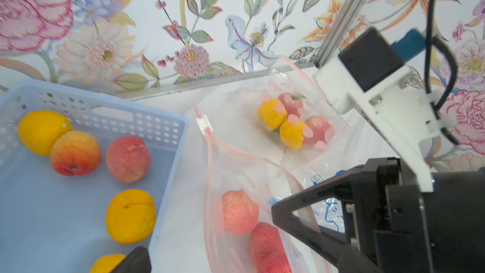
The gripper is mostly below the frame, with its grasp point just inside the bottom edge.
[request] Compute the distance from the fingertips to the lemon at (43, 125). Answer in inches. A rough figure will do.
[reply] 15 in.
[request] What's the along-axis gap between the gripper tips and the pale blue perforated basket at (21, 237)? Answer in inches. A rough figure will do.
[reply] 5 in.
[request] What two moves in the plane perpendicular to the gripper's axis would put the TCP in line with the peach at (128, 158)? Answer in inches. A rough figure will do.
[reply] Left: 7 in, down: 4 in.
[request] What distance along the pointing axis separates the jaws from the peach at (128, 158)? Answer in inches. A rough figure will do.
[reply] 9 in.
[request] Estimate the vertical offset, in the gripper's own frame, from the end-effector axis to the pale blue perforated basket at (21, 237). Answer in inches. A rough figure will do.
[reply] Down: 6 in.
